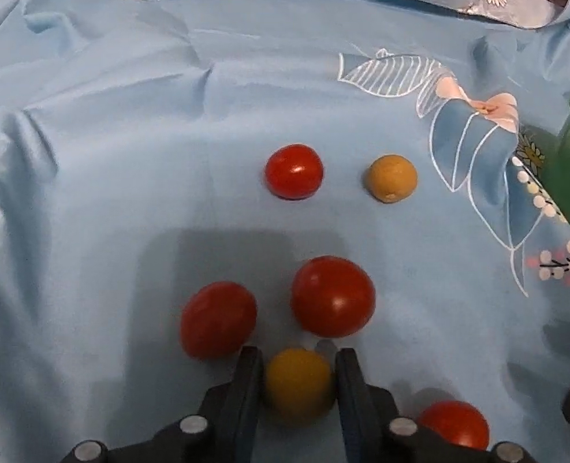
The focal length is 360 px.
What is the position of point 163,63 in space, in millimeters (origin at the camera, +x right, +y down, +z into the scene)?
(-70, -98, 180)

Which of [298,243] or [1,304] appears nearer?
[1,304]

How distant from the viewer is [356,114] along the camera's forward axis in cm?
21.6

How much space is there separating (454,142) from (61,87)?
248mm

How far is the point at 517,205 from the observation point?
0.599 ft

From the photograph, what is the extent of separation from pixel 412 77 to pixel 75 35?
0.907ft

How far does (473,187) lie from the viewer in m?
0.204

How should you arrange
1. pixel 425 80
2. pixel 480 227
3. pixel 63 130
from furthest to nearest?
1. pixel 425 80
2. pixel 480 227
3. pixel 63 130

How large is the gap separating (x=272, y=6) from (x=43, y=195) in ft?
1.058

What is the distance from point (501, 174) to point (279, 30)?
0.229m

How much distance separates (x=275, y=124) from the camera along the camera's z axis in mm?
200

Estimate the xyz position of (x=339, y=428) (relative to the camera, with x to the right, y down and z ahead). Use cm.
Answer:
(1.9, 7.1, 11.3)

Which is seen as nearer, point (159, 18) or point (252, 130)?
point (252, 130)

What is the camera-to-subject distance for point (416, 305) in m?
0.151

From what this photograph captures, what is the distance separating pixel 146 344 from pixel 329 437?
76 millimetres

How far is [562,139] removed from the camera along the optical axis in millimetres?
198

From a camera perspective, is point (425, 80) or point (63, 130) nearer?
point (63, 130)

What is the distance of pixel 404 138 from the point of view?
0.219m

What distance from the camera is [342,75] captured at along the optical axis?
211mm

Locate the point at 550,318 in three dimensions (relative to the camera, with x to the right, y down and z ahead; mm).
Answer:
(150, 45, 155)

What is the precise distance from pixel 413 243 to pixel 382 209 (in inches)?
0.97

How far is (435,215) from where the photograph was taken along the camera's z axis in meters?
0.188

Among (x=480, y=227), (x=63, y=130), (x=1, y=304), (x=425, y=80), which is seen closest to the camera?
(x=1, y=304)
